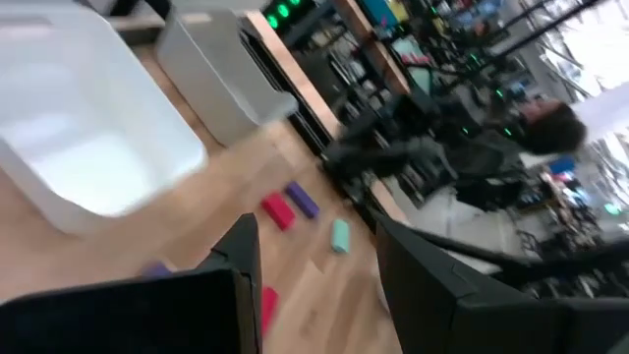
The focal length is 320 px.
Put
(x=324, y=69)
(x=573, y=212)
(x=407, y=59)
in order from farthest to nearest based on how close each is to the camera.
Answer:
(x=573, y=212), (x=324, y=69), (x=407, y=59)

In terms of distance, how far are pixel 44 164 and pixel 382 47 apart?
1.509m

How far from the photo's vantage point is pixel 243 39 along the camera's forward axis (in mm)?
621

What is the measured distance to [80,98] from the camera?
1.149ft

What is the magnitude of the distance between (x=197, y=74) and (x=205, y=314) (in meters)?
0.454

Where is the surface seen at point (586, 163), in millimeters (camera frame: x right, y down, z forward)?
(2986, -180, 3487)

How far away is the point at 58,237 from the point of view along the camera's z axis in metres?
0.288

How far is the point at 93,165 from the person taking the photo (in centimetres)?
33.4

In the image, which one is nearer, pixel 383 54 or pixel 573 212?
pixel 383 54

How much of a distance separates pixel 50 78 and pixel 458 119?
506 mm

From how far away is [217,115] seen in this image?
0.454m

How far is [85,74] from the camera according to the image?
0.355 metres

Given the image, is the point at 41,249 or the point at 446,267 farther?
the point at 41,249

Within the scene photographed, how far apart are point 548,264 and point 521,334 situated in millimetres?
695

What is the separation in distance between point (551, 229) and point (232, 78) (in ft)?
13.870

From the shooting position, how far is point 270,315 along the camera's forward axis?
0.414m

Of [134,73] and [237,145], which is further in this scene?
[237,145]

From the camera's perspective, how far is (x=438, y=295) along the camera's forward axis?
0.066 metres

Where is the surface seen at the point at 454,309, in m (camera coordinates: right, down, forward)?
(0.026, 0.025, 0.060)

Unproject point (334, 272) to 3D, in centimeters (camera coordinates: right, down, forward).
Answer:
(3.1, 16.2, 55.4)

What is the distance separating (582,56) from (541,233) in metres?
1.945

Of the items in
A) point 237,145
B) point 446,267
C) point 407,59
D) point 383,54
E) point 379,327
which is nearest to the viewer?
point 446,267

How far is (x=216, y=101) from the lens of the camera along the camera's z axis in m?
0.443
